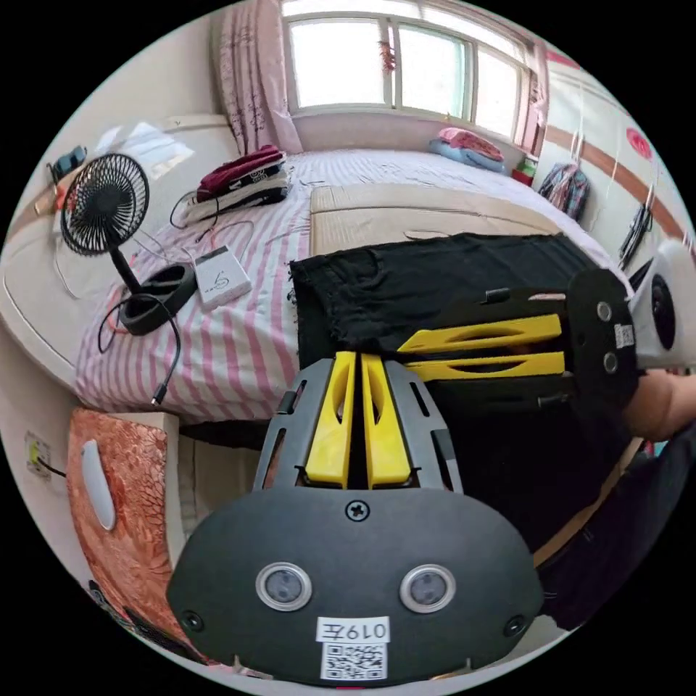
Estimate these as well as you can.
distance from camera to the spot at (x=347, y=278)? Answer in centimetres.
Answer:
About 33 centimetres from the camera.
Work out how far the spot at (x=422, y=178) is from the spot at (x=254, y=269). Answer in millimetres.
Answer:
About 1155 millimetres, straight-line.
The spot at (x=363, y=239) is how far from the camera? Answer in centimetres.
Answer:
Estimated at 44 centimetres.
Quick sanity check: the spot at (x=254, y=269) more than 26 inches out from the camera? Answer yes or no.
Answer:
no
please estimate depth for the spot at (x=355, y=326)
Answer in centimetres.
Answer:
The depth is 27 centimetres.
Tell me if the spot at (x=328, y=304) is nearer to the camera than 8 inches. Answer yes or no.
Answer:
no
